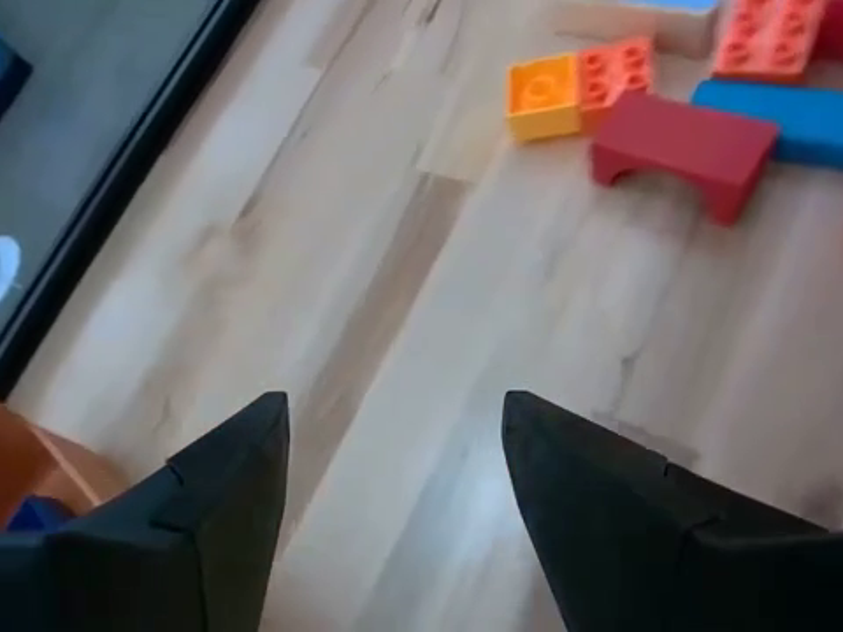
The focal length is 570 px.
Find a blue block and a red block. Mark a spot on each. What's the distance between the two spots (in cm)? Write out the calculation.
Blue block: pixel (838, 125), depth ≈ 21.3 cm
Red block: pixel (701, 143), depth ≈ 21.7 cm
Difference in the image plane ≈ 5.0 cm
Depth difference = 21.7 - 21.3 = 0.4 cm
Straight-line distance = sqrt(difference in the image plane^2 + depth difference^2) = sqrt(5.0^2 + 0.4^2) = 5.0 cm
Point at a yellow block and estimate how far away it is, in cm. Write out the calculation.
Pixel: (541, 104)
Edges: (536, 60), (548, 136)
Size in pixels = sqrt((548 - 536)^2 + (136 - 60)^2) = 77 px
Actual size ≈ 3.7 cm
Depth = focal length * actual size / size in pixels = 570 * 3.7 / 77 = 27.4 cm
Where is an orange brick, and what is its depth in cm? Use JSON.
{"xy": [768, 37], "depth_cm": 23.2}
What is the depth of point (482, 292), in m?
0.262
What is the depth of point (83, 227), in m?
0.370
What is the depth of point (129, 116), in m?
1.876
